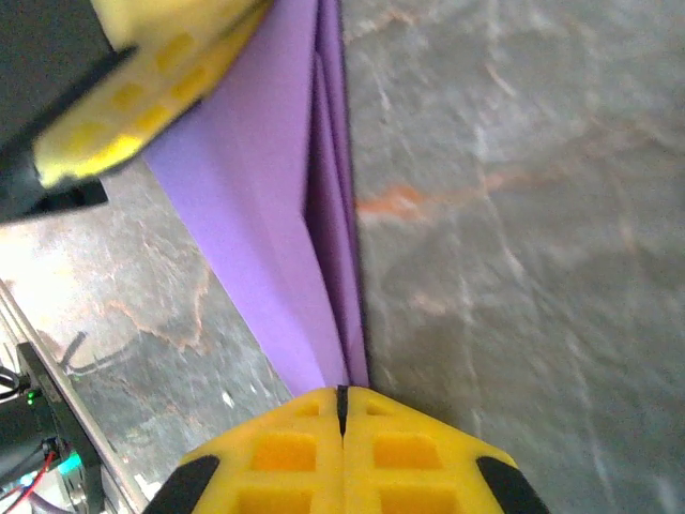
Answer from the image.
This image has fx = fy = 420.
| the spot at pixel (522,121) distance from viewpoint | 6.0 cm. |
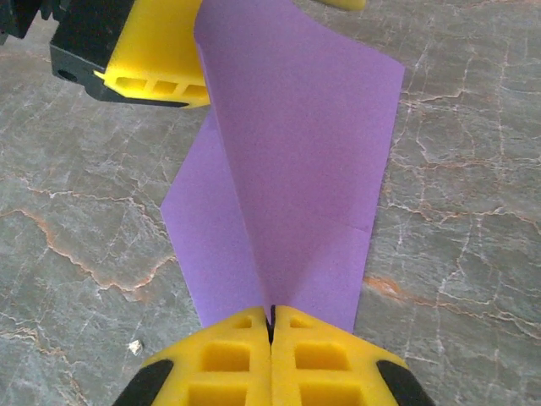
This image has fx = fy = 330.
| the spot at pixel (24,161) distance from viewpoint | 19.4 cm. |
